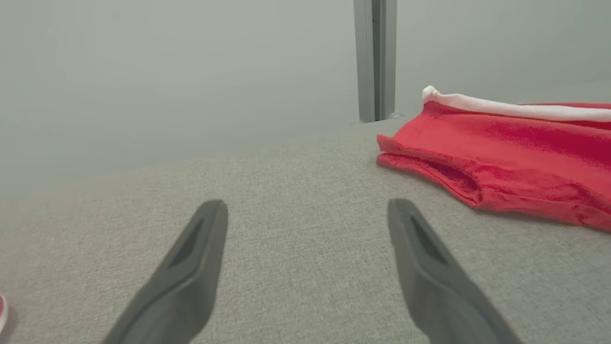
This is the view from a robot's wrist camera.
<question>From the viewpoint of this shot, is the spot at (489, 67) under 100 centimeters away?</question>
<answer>yes</answer>
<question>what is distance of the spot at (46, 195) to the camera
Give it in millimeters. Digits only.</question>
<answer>375</answer>
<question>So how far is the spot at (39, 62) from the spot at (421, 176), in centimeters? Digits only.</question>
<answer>58.6</answer>
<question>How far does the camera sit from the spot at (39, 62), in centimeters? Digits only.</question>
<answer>59.7</answer>
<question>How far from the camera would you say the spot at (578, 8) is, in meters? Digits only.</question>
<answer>0.692</answer>
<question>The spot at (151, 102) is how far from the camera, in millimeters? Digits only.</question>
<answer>653</answer>
